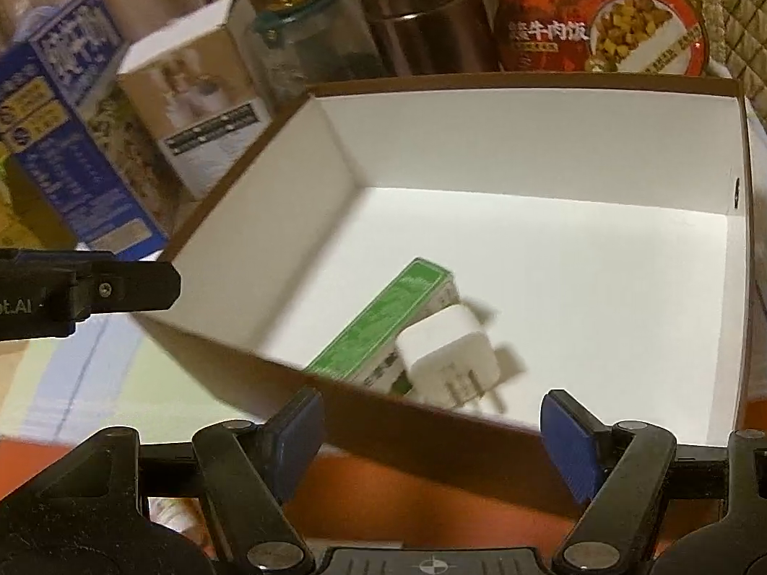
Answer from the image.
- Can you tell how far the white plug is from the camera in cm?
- 29.9 centimetres.
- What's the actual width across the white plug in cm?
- 5.0 centimetres.
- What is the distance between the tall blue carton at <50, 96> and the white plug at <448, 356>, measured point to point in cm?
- 43.4 centimetres.
